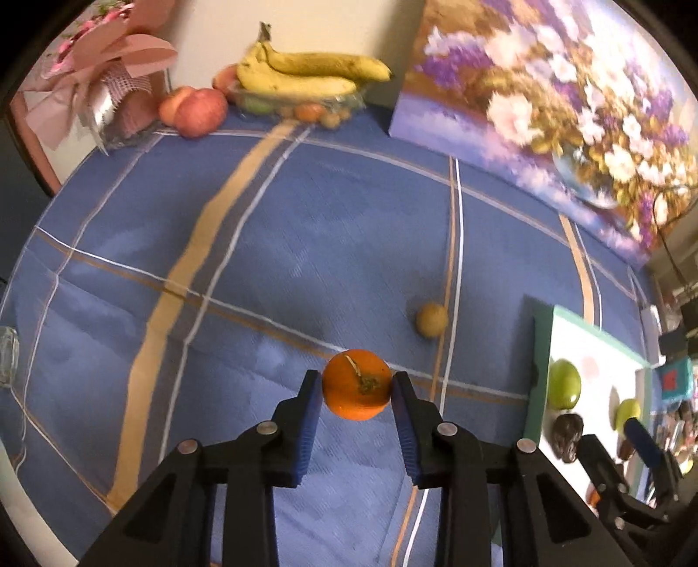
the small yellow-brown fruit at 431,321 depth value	19 cm
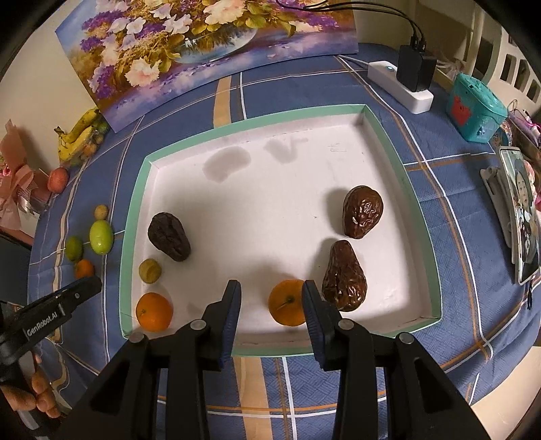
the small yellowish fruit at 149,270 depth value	19 cm
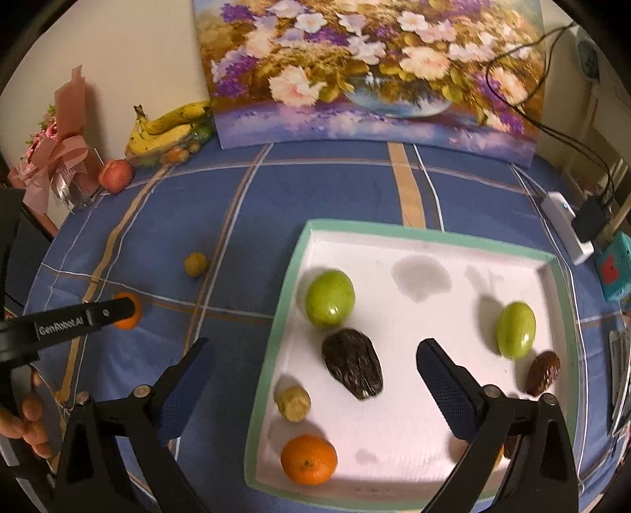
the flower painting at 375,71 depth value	26 cm
